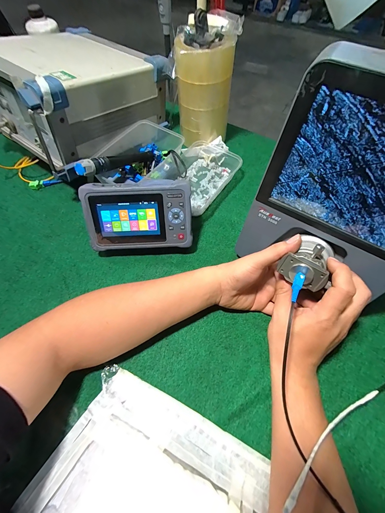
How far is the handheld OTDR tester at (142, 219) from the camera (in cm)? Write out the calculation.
Opposite edges: (83, 216), (191, 212)
Physical size ≈ 18.2 cm
Size in the image = √((191 − 83)² + (216 − 212)²) = 108 px
Focal length ≈ 230 px
Distance from the camera = focal length × physical size ÷ size in the image = 230 × 18.2 ÷ 108 = 38.8 cm
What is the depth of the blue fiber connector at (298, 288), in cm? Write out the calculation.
Opposite edges: (301, 272), (292, 302)
Physical size ≈ 3.5 cm
Size in the image = √((301 − 292)² + (302 − 272)²) = 31 px
Distance from the camera = focal length × physical size ÷ size in the image = 230 × 3.5 ÷ 31 = 26.0 cm
